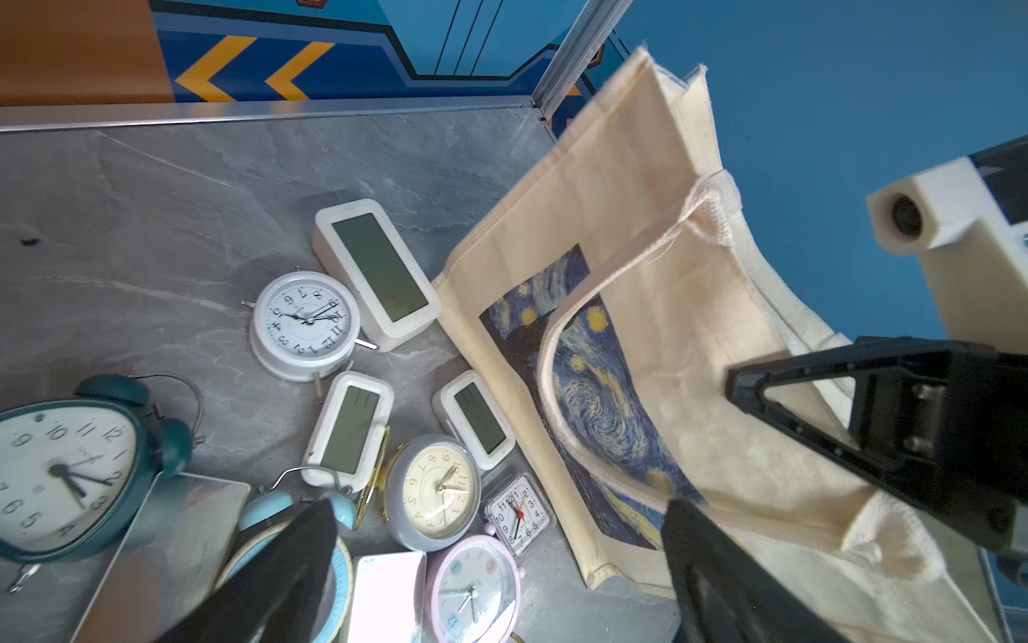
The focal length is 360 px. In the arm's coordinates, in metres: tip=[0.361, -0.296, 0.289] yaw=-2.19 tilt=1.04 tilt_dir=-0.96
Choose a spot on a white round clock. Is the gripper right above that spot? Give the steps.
White round clock: at (305, 323)
Going straight down, the gripper lands at: (356, 519)
Error right in the picture ≈ -0.067 m
Error up in the picture ≈ 0.139 m
Picture right, in the arm's axes = (cos(yaw), sin(yaw)) = (cos(-2.19), sin(-2.19)) = (-0.580, -0.814)
Picture up, in the arm's axes = (-sin(yaw), cos(yaw)) = (0.814, -0.580)
Move = error right · picture right + error up · picture up = -0.067 · (-0.580, -0.814) + 0.139 · (0.814, -0.580) = (0.152, -0.026) m
Target = tip + move = (0.361, -0.296) + (0.152, -0.026) = (0.513, -0.322) m
Length of the move = √(0.152² + (-0.026)²) = 0.154 m
Lined up (within 0.02 m)? 0.154 ≥ 0.02, so no
